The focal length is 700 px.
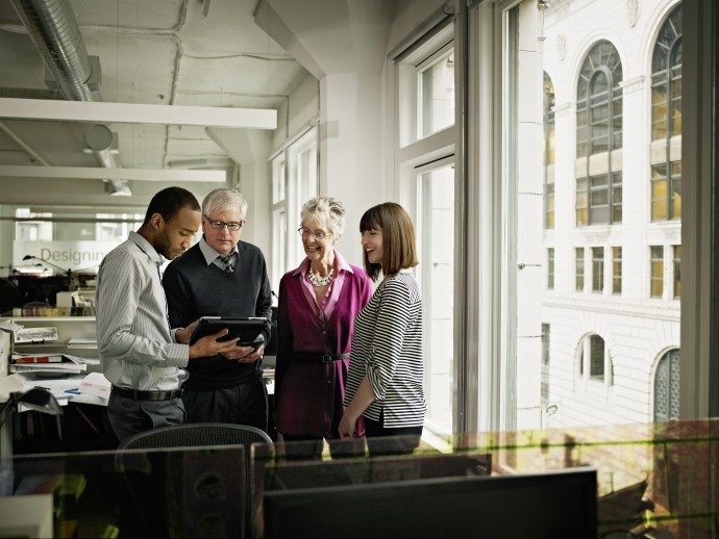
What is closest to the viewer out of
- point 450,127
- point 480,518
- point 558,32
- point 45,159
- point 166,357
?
point 480,518

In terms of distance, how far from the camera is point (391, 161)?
434 centimetres

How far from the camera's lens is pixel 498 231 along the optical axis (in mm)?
3084

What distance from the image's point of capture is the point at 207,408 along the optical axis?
244 cm

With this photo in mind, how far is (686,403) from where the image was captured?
6.05 ft

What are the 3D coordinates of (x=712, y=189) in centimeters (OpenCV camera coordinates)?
(89, -20, 176)

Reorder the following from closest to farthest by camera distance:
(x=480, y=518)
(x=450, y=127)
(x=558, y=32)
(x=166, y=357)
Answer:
(x=480, y=518) < (x=166, y=357) < (x=558, y=32) < (x=450, y=127)

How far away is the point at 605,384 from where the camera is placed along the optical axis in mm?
2436

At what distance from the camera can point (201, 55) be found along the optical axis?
457cm

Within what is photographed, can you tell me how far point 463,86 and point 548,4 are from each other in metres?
0.53

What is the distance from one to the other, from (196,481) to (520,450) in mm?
465

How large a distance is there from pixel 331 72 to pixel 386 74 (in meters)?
0.36

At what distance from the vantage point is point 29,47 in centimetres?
407

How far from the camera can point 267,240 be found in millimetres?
4793

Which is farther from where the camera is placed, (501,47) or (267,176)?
(267,176)

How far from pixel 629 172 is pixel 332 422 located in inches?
53.6

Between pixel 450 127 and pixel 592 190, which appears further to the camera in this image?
pixel 450 127

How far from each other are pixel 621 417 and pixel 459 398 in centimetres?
99

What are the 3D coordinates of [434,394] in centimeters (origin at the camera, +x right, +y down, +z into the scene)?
(43, 73, 405)

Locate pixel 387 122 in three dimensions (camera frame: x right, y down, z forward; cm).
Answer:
(17, -92, 436)

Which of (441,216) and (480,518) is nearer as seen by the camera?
(480,518)

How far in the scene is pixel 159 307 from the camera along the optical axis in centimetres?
219

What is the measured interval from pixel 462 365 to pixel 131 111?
7.76 ft
